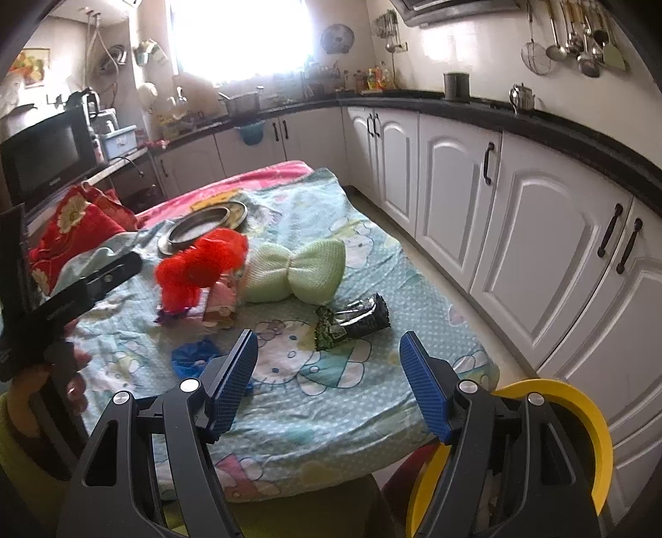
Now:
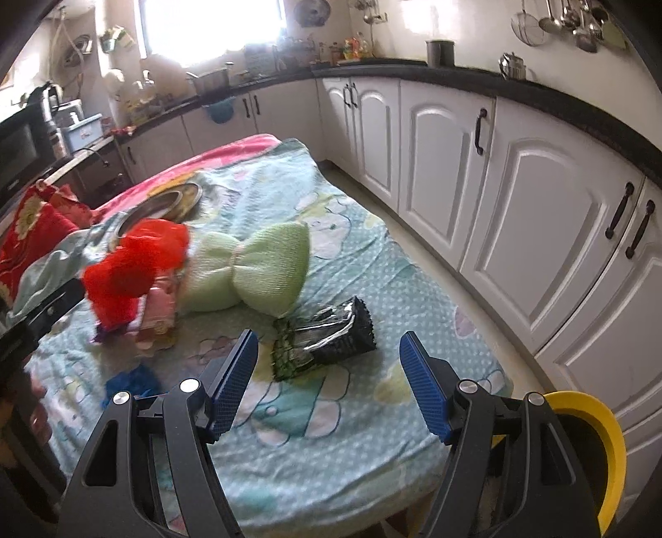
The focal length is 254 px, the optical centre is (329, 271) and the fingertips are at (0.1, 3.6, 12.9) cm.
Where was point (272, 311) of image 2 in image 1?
[318, 301]
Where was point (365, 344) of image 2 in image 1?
[383, 322]
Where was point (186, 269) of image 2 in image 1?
[246, 269]
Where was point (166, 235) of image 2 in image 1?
[233, 241]
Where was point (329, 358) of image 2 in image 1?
[357, 332]
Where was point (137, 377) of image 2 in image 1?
[204, 346]
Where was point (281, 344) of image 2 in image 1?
[322, 323]
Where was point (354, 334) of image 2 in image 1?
[375, 315]
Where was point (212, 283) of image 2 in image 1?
[269, 280]
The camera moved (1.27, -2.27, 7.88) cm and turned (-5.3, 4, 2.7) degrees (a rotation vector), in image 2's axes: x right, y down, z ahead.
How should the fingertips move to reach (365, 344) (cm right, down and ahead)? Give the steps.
Match in image 1: (383, 322)
Lens distortion: small
With the camera's turn undone = (383, 322) rotated by (5.3, -4, -2.7) degrees = (366, 295)
Parallax in y = 295 - 344 = -49 px
Pixels from centre = 295 - 271 = 24 px
Depth = (focal length * move down - pixels from centre * move ahead) / parallax = (254 * (-2.27) - 24 * 7.88) / (-49) = (-576.58 - 189.12) / (-49) = -765.7 / (-49) = 15.6 cm
Right of the camera = (x - centre x) * depth / focal length = (365 - 329) * 15.6 / 254 = 2.2 cm
Down from the camera = (y - centre y) * depth / focal length = (344 - 271) * 15.6 / 254 = 4.5 cm
From the fingertips = (right, down, depth) - fingertips = (2.2, 4.5, 15.6) - (0.1, 3.6, 12.9) = (2.1, 0.9, 2.7) cm
Between the fingers? no
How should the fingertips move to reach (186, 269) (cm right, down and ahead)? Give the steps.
Match in image 1: (246, 269)
Lens distortion: too large to triangulate
Depth ~ 22.0 cm
Right of the camera ~ -13.9 cm
Down from the camera ~ -0.2 cm
From the fingertips = (right, down, depth) - fingertips = (-13.9, -0.2, 22.0) - (0.1, 3.6, 12.9) = (-14.0, -3.8, 9.1) cm
Between the fingers? no
